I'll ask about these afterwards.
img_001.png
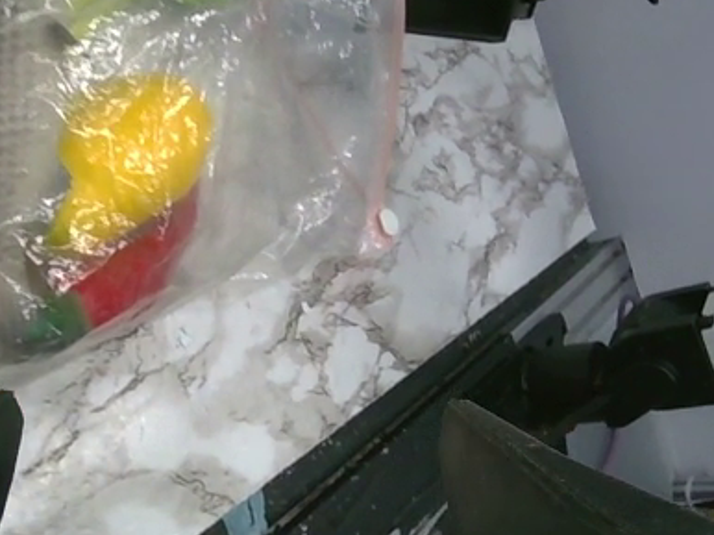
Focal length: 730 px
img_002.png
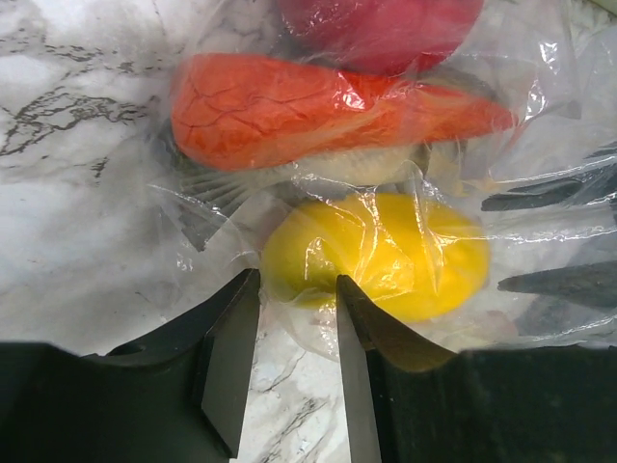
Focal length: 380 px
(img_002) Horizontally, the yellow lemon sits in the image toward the right.
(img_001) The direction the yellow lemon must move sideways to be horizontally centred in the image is right.
